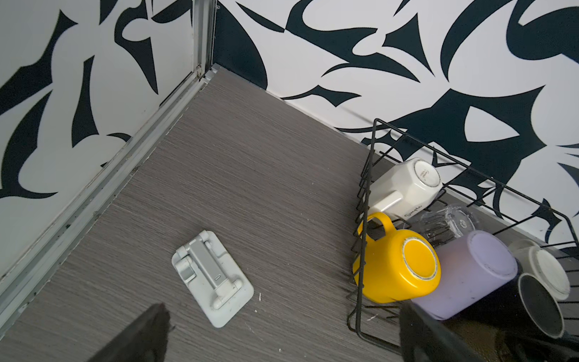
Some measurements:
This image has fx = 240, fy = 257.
Query: Find the depth of the spot at (550, 345). I need it in cm. Leave out the unit.
Result: 27.2
Query: Find the depth of the spot at (241, 95). I need it in cm. Leave out the unit.
Result: 51.1
Query: Is the spot at (143, 293) located more distant from the camera compared to the spot at (197, 65)?
Result: No
Query: Between the spot at (129, 201) and the spot at (241, 95), how far is it in cm? Leave out the unit.
Result: 29.4
Query: i need the depth for the spot at (342, 93)
I need it in cm. Leave out the unit.
Result: 53.3
Query: What's the distance to the spot at (522, 353) from the camera position in cm? Leave out the unit.
Result: 31.3
Query: Depth estimate for the spot at (129, 201), please. I need it in cm. Leave out the unit.
Result: 33.7
Query: In three-dimensional space, how far apart are the spot at (197, 65) and the spot at (522, 353) in cm? Leave out the unit.
Result: 72.0
